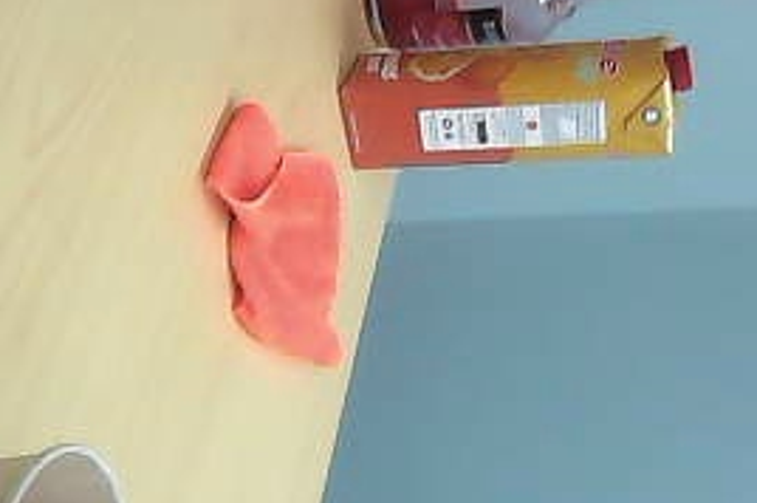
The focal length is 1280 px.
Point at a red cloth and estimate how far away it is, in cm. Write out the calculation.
Pixel: (283, 196)
Endpoints: (271, 122), (275, 345)
Span in the image = √((275 − 271)² + (345 − 122)²) = 223 px
Actual span ≈ 12.7 cm
Distance from the camera = focal length × actual span ÷ span in the image = 1280 × 12.7 ÷ 223 = 72.9 cm
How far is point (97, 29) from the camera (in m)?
0.57
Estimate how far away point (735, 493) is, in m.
2.07
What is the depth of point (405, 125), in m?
0.90
